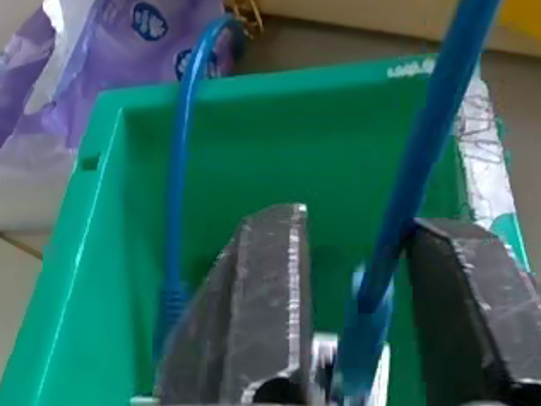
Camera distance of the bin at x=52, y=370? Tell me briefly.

The depth is 6.3 inches.

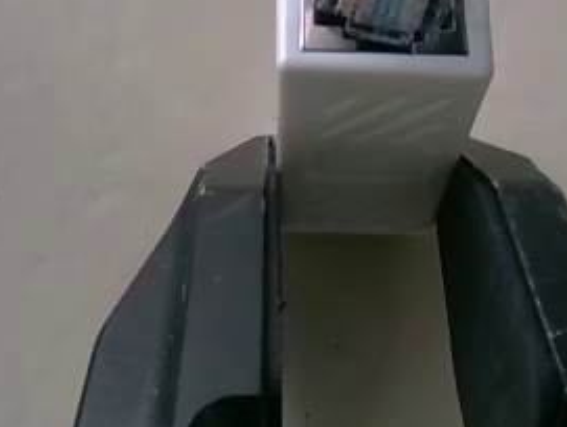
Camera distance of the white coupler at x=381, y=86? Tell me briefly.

The depth is 3.0 inches.

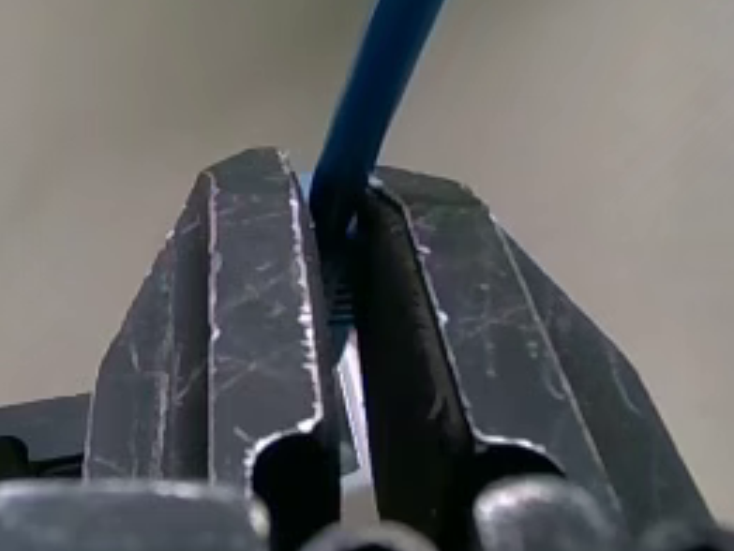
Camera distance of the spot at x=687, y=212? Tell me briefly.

The depth is 5.9 inches.

